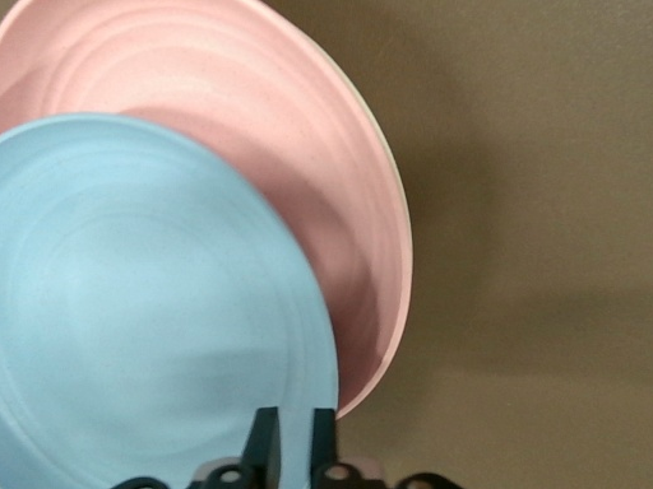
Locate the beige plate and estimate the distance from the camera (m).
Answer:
(384, 148), 0.166 m

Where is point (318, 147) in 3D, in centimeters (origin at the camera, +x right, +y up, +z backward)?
(-0.3, 3.5, -18.0)

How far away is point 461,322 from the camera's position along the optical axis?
0.665ft

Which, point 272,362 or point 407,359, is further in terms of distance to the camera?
point 407,359

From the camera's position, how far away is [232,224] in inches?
6.91

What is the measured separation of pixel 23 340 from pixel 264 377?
0.113 metres

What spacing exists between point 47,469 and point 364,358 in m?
0.151

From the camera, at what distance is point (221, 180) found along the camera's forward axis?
16.9cm

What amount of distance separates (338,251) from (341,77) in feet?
0.212

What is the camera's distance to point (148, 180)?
180 millimetres

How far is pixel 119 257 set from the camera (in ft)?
0.649

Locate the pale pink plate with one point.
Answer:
(209, 89)

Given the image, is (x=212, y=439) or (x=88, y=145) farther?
(x=212, y=439)

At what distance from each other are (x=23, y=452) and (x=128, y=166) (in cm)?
14.1

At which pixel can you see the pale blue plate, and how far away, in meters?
[120,318], 0.206 meters

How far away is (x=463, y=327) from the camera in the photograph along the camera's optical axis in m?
0.203

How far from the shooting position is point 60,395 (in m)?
0.219

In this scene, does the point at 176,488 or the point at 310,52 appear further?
the point at 176,488

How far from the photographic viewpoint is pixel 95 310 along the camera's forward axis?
0.208 metres

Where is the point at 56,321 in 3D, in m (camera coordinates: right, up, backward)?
(-0.117, -0.034, -0.213)
